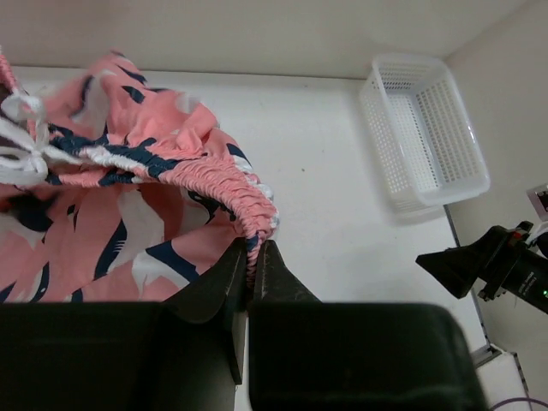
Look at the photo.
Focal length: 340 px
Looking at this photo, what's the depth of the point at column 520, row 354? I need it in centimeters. Approximately 79.8 cm
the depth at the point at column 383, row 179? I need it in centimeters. Approximately 78.3 cm
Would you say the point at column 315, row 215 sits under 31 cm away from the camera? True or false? False
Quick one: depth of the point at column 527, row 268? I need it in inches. Approximately 15.3 in
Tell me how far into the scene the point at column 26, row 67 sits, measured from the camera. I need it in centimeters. Approximately 51.6 cm
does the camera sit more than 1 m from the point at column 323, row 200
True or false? False
